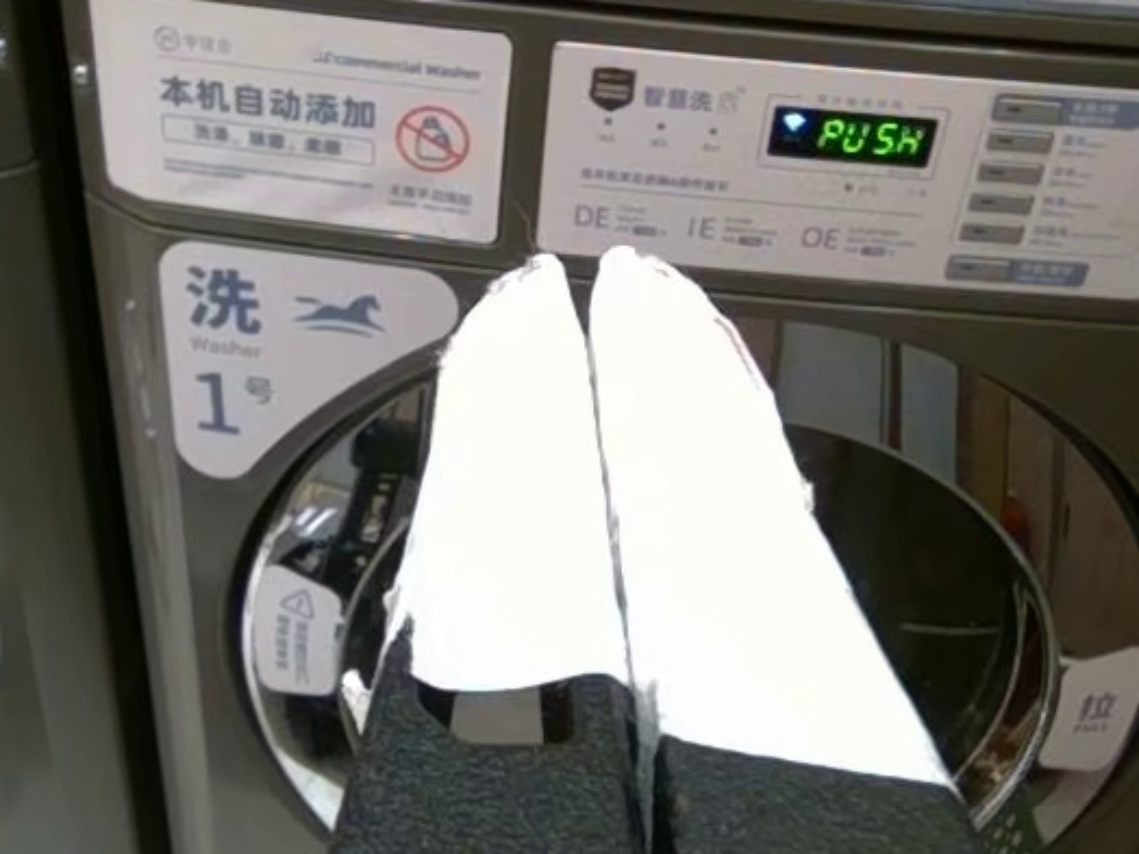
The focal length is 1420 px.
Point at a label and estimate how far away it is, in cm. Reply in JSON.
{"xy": [301, 118], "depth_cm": 64.2}
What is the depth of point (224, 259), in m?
0.69
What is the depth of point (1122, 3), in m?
0.57
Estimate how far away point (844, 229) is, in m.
0.64
